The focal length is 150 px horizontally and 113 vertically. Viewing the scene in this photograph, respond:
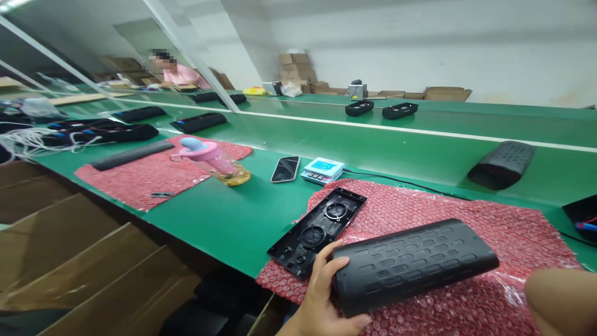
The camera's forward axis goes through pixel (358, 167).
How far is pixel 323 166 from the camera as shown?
17.60 inches

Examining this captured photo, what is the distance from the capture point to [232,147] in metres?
0.644

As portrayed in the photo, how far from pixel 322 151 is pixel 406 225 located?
18.06 inches

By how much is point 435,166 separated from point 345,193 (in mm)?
379

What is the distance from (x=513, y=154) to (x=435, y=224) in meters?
0.371

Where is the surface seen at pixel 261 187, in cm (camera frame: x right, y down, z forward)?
(-30.1, 8.3, 45.9)

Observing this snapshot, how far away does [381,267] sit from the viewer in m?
0.195

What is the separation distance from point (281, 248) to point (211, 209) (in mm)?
273

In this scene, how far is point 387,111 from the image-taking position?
89.0 cm

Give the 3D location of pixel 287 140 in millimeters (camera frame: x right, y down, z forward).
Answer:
(-340, -169, 704)

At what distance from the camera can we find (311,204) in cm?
37.7

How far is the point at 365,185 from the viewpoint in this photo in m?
0.421

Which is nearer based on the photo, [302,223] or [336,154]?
[302,223]

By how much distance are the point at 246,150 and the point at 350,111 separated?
2.067 ft

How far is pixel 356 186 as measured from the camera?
0.421 m

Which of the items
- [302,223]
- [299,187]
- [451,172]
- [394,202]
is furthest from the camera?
[451,172]

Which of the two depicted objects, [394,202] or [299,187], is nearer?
[394,202]

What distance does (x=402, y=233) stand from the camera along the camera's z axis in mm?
236

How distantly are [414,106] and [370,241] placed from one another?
994 mm

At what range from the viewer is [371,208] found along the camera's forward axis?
367mm

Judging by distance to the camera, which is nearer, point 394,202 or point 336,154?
point 394,202

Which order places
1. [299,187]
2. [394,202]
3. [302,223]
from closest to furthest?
[302,223] → [394,202] → [299,187]

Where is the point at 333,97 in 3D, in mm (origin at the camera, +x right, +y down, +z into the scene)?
(-249, -901, 1437)
